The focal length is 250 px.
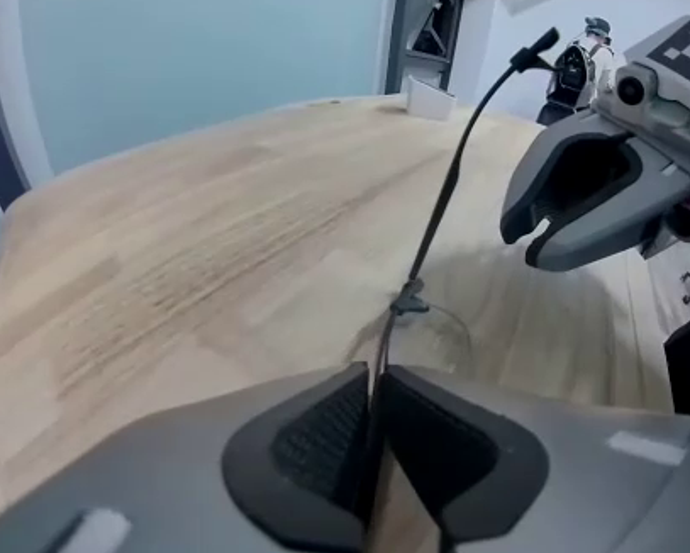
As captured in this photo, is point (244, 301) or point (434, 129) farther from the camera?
point (434, 129)

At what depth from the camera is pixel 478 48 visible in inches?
61.76

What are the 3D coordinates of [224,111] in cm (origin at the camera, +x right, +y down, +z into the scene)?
(-46.2, -59.3, 79.5)

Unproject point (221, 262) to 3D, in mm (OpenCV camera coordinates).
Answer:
(-91, -9, 181)

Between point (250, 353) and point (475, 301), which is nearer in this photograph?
point (250, 353)

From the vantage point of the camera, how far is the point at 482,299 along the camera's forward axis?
0.163m

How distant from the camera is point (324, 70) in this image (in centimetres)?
101.6

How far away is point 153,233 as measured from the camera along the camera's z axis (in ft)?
0.657

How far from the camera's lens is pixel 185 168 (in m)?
0.288

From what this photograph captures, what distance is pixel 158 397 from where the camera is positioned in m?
0.115

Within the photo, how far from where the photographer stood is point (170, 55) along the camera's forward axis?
534 mm

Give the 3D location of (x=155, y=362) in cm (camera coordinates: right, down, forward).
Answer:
(-10.6, 5.0, 12.8)

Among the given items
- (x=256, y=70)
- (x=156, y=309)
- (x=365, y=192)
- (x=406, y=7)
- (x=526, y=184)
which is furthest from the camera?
(x=406, y=7)

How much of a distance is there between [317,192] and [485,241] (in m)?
0.171

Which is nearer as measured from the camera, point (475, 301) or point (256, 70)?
point (475, 301)

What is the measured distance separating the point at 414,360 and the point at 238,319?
10.4 centimetres

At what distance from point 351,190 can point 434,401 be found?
222 mm

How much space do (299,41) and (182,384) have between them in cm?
126.0

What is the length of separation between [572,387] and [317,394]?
5.83 inches

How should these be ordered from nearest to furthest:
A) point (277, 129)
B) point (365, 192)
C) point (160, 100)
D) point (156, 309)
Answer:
point (156, 309)
point (365, 192)
point (277, 129)
point (160, 100)

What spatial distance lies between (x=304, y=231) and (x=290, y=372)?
0.380 ft

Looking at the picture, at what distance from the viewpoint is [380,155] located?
0.336 m

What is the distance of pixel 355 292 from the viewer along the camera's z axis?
0.167 metres
